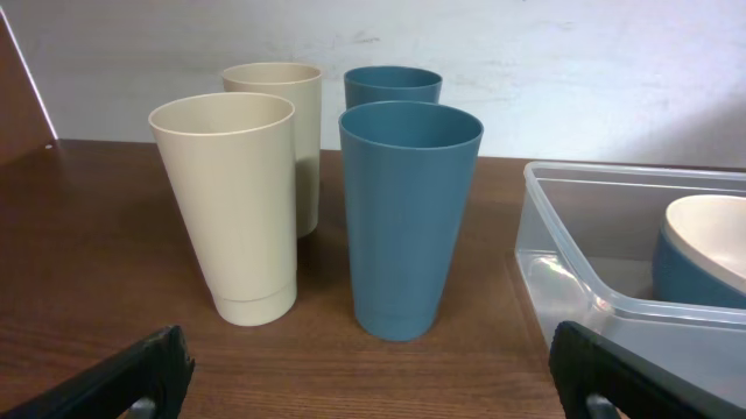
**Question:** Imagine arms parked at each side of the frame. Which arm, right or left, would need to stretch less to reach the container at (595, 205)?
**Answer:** right

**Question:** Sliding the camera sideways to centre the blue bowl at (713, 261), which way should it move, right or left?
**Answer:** right

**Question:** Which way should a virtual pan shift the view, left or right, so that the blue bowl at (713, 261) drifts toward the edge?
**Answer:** left

